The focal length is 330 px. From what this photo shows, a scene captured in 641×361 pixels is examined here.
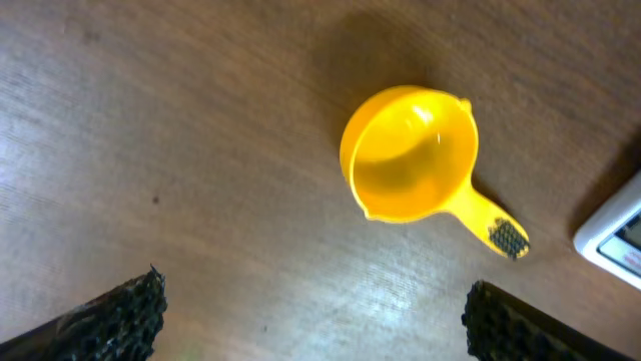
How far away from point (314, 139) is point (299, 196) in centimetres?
3.3

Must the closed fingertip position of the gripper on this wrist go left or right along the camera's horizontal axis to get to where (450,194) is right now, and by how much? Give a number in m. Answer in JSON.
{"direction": "right", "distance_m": 0.065}

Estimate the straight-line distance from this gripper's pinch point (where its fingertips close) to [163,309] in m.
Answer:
0.046

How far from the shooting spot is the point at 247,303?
8.06 inches

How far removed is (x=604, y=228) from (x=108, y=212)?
0.949 ft

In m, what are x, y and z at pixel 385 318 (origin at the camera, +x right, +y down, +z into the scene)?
(0.044, 0.094, 0.223)

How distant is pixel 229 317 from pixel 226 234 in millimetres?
61

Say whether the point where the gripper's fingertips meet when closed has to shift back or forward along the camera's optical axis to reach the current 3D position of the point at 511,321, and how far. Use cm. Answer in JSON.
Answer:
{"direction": "back", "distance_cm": 1.8}

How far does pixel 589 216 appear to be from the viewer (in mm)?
212

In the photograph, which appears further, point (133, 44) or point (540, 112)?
point (540, 112)

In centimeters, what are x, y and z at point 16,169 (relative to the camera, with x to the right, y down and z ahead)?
(-15.1, -0.5, 16.0)

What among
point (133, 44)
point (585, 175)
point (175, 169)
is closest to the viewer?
point (133, 44)

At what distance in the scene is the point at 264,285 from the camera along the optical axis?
202 millimetres

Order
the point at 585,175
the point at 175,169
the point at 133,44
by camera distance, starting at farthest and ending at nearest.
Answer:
the point at 585,175 → the point at 175,169 → the point at 133,44

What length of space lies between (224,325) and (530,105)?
226mm

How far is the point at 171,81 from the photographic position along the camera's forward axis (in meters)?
0.154

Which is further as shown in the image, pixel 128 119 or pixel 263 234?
pixel 263 234

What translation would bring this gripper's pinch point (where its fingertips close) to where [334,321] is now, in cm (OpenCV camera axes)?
(1.0, 6.1, 12.3)

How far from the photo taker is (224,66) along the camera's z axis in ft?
0.507

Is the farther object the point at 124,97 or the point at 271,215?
the point at 271,215

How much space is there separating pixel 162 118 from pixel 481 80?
165mm

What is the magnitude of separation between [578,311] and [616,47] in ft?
0.614

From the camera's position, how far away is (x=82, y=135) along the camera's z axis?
158 millimetres

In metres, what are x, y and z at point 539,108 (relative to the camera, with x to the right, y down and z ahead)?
(0.122, -0.040, 0.181)

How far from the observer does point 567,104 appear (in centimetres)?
18.2

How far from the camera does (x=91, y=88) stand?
0.151m

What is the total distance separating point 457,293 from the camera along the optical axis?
8.75 inches
